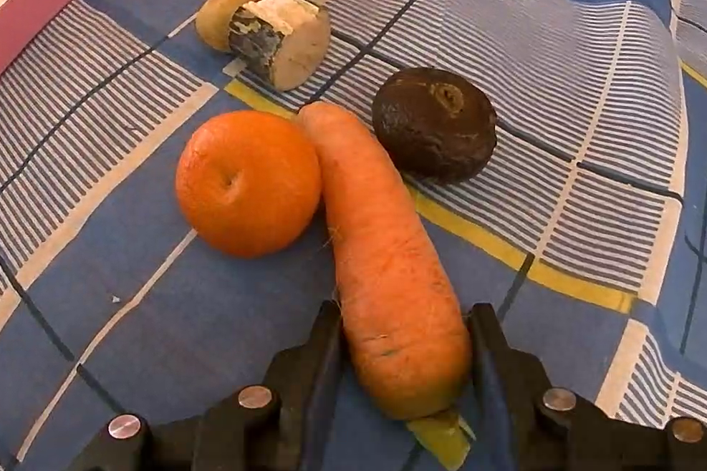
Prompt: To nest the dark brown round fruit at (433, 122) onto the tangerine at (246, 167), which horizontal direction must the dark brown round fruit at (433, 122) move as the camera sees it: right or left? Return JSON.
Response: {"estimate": "left"}

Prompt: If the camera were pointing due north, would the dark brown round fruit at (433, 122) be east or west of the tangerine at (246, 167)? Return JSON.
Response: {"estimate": "east"}

